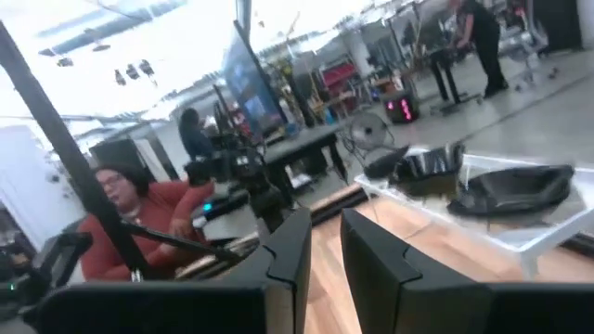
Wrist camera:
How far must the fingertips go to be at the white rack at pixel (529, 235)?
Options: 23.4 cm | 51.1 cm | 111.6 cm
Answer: 23.4 cm
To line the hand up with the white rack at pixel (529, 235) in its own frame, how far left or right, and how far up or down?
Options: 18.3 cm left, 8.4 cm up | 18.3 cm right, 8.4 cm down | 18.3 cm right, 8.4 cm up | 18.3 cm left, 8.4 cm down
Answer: 18.3 cm right, 8.4 cm down
